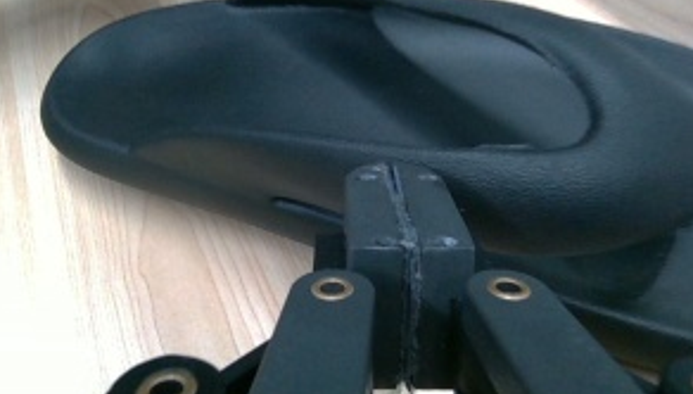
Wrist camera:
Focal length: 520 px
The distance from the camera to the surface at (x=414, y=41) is 16.0 centimeters.
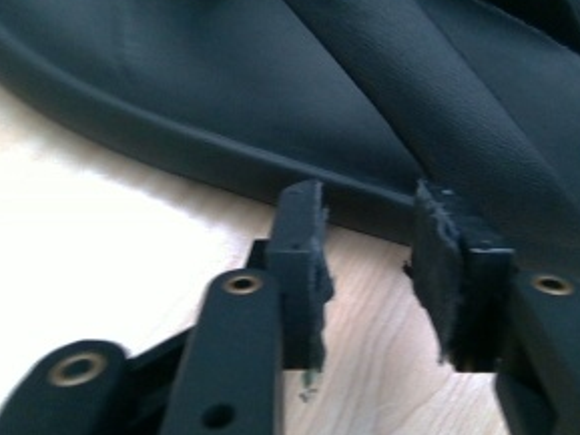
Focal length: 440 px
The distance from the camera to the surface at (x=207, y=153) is 12.4 centimeters.
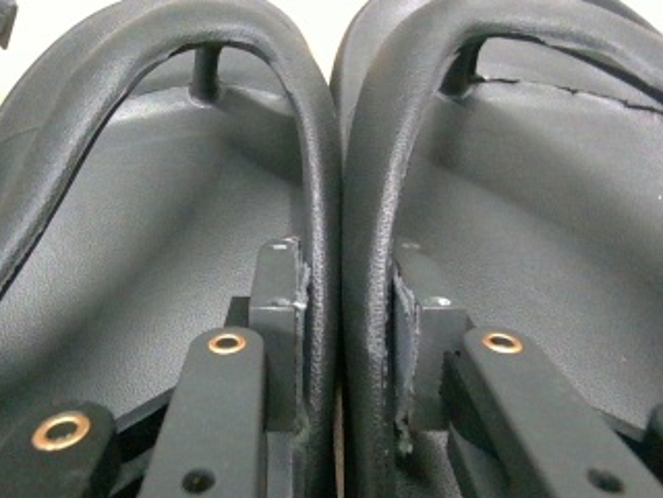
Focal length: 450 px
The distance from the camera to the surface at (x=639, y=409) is 11.4 centimeters.
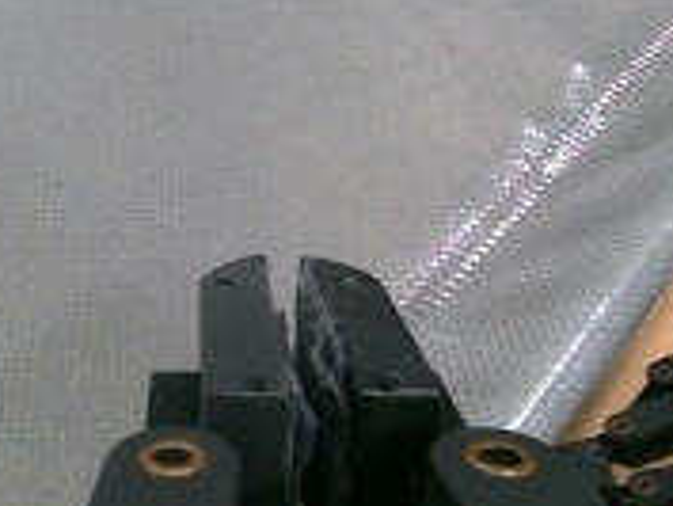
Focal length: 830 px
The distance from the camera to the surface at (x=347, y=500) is 8.1 centimeters.
